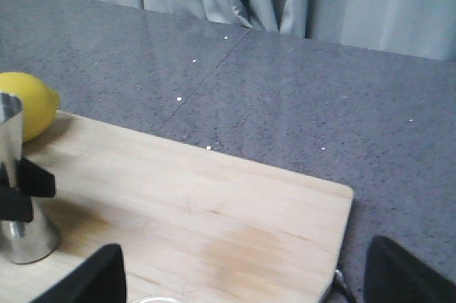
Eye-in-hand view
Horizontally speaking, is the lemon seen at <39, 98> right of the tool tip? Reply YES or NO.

NO

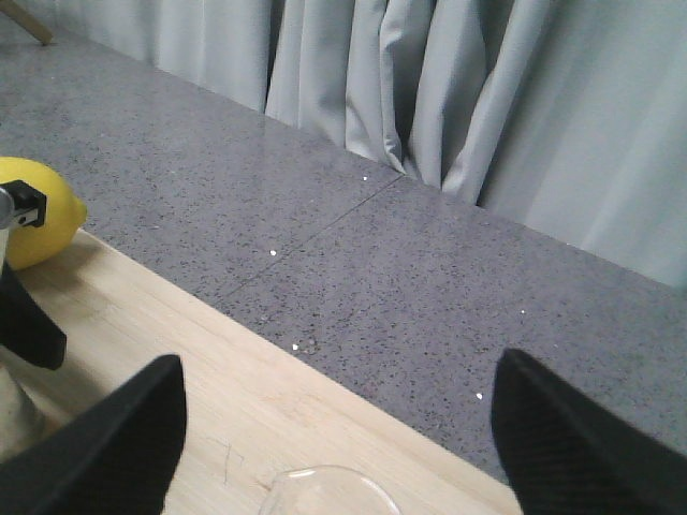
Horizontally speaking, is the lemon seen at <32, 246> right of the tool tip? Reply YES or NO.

NO

